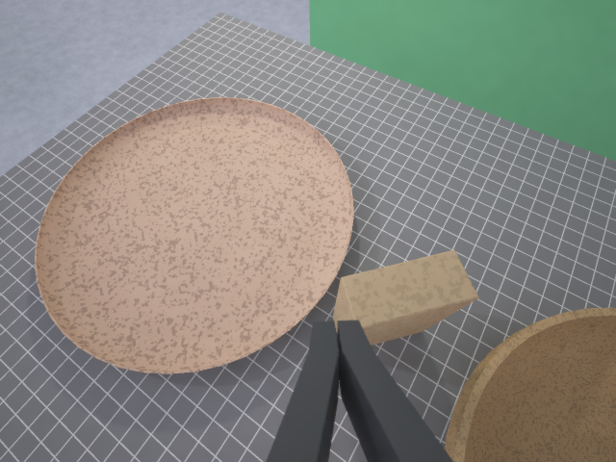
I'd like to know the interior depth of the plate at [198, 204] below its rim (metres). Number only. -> 0.016
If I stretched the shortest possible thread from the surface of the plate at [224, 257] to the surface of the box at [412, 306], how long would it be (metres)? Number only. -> 0.013
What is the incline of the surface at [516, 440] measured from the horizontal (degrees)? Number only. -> 0
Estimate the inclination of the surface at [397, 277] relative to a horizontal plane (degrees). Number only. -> 0
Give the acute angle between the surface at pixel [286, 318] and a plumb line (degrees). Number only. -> 64
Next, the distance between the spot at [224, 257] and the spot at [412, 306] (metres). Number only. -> 0.166
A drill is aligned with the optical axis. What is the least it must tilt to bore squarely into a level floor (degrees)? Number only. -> 27
